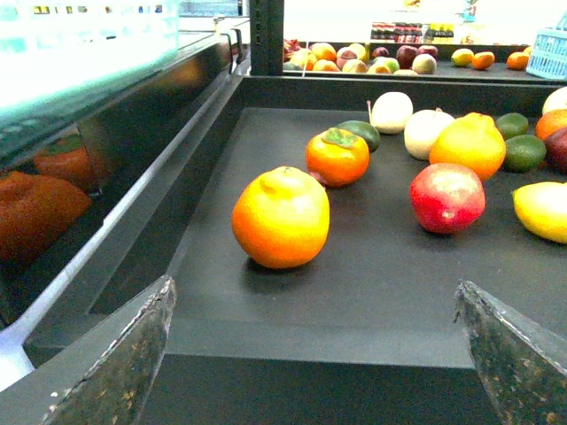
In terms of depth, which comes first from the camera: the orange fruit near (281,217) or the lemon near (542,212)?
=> I'd say the orange fruit.
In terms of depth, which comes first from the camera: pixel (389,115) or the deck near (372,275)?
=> I'd say the deck near (372,275).
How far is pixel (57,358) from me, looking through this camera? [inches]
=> Estimated at 2.6 in.
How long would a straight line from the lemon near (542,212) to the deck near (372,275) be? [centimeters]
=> Estimated: 20.4 cm.
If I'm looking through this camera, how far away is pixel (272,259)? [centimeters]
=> The depth is 32.3 cm.
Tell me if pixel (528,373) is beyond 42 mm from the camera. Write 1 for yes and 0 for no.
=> 1
